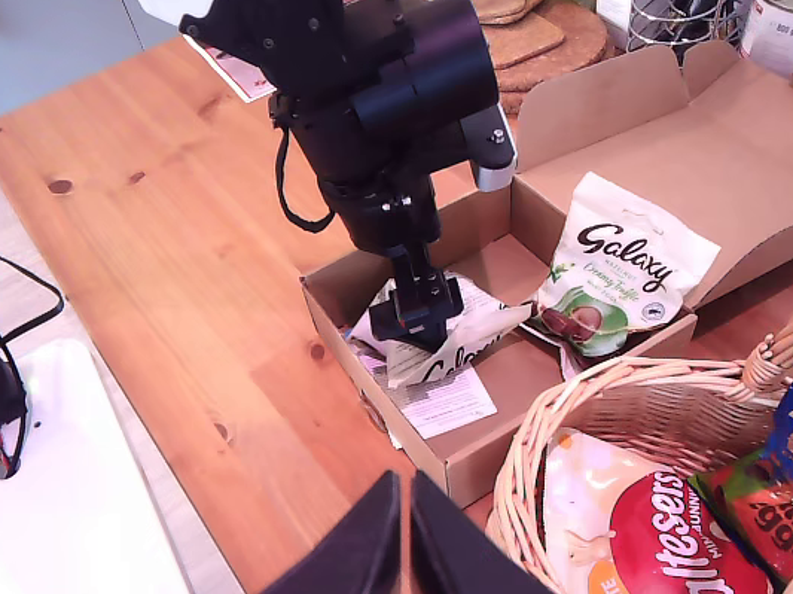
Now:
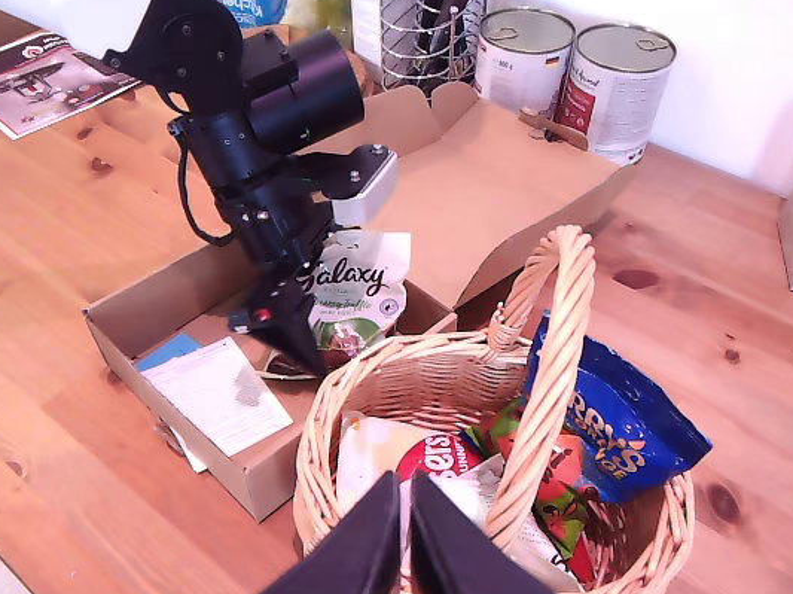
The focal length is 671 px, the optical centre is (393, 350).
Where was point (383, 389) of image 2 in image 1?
[598, 411]
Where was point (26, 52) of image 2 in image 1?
hidden
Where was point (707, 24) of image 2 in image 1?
out of view
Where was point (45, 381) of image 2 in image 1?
[254, 348]
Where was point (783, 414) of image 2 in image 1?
out of view
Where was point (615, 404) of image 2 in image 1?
out of view
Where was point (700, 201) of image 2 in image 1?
out of view
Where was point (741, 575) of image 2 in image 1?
out of view
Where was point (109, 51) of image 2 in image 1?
moved
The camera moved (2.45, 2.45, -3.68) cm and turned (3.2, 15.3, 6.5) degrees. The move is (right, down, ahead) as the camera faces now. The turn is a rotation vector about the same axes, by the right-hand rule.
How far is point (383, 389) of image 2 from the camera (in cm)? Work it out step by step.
In image 1: (598, 411)
Lens distortion: small
With the camera's turn undone = (598, 411) rotated by (-3.2, -15.3, -6.5) degrees = (421, 433)
Parallax in y = 433 - 389 = 44 px
Pixels from centre = 433 - 350 = 83 px
Depth = (focal length * move down - pixels from centre * move ahead) / parallax = (671 * 2.45 - 83 * (-3.68)) / 44 = (1643.95 - (-305.44)) / 44 = 1949.39 / 44 = 44.3 cm
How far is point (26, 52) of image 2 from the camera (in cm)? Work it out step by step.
In image 1: hidden, so can't triangulate
Depth by eye ~ 90.6 cm
